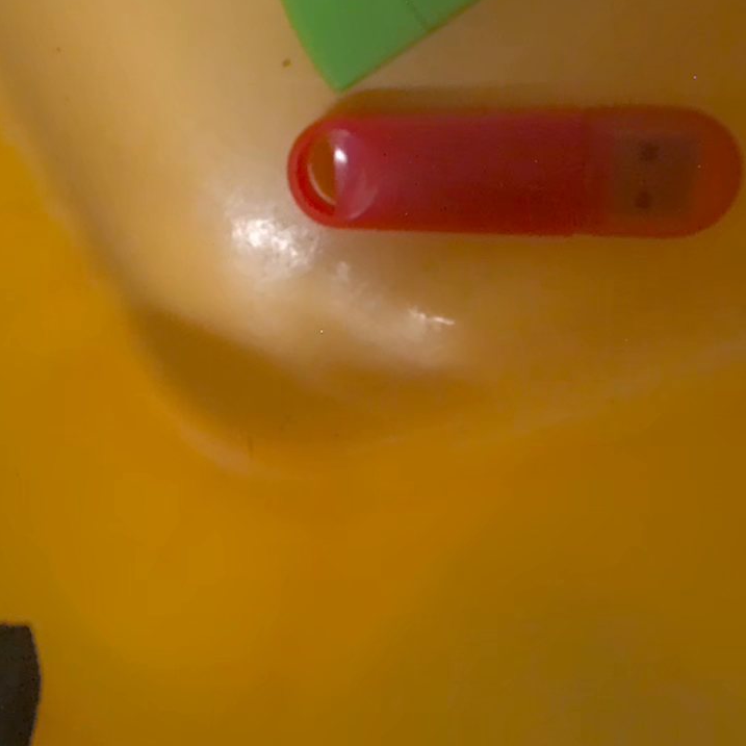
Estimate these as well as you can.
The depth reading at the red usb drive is 11.5 centimetres.
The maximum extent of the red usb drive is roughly 7.4 centimetres.
